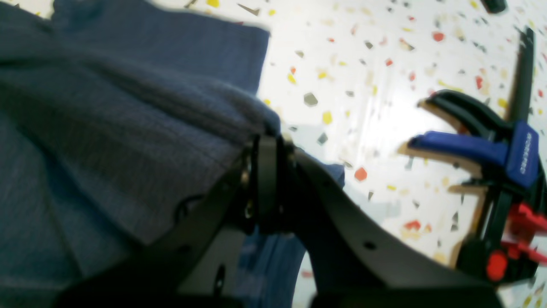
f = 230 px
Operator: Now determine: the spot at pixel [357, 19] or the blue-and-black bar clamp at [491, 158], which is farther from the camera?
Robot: The spot at pixel [357, 19] lies farther out.
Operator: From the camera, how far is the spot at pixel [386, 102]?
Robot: Close to 23.6 cm.
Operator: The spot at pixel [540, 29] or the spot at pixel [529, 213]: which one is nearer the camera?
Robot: The nearer one is the spot at pixel [529, 213].
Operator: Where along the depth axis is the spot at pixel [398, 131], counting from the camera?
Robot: The depth is 23.2 cm.
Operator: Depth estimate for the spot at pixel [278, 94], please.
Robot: I'd estimate 22.5 cm.
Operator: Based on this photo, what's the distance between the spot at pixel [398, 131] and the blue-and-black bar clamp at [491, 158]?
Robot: Around 8.2 cm, point to point.
